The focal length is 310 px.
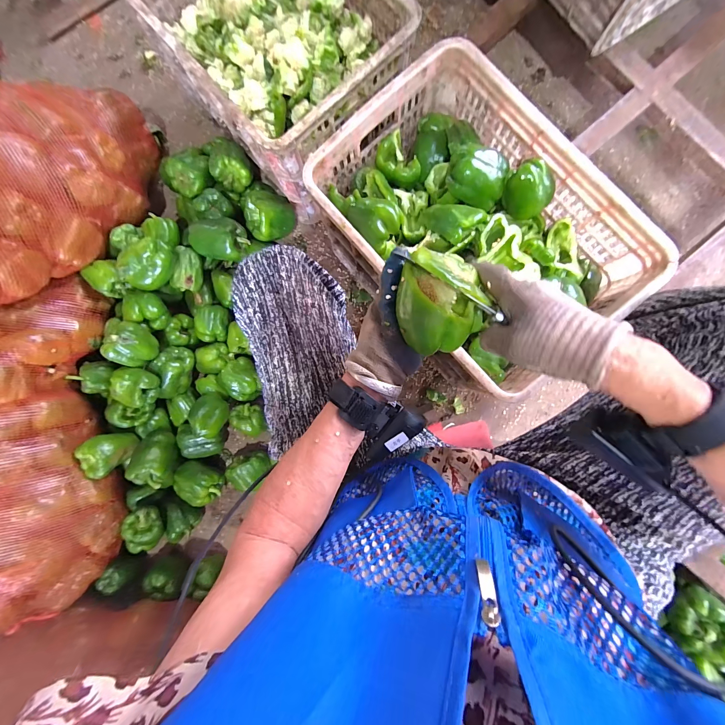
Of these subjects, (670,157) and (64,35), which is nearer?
(670,157)

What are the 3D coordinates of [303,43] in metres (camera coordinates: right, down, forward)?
(-0.113, -0.605, 0.585)

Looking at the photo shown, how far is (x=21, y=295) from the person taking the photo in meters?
0.57

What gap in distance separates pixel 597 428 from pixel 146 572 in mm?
943

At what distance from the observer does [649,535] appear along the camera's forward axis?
0.974 ft

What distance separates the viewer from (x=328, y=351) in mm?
401

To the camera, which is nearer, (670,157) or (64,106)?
(64,106)

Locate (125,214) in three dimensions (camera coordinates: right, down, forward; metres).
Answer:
(-0.542, -0.339, 0.704)

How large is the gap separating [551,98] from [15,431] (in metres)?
1.39

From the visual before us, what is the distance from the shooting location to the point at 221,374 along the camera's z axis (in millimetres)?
706

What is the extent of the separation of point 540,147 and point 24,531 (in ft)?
3.78

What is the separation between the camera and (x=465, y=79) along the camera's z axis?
0.54 m

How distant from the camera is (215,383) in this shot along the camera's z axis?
744 millimetres

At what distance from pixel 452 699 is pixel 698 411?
22.4 centimetres

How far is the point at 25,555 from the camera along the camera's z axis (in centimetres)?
58.5

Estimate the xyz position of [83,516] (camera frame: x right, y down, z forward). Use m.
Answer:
(-0.578, 0.320, 0.640)

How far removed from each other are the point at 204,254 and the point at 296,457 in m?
0.60

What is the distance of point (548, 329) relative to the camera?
0.24 m

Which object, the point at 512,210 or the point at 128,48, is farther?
the point at 128,48

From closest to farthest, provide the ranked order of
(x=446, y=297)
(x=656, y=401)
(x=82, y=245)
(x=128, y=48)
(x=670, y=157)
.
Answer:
1. (x=656, y=401)
2. (x=446, y=297)
3. (x=82, y=245)
4. (x=670, y=157)
5. (x=128, y=48)

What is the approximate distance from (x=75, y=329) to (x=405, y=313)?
75.2cm

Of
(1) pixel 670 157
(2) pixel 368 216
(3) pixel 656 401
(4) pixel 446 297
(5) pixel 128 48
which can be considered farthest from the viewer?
(5) pixel 128 48

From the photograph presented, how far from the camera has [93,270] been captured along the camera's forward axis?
64.7cm
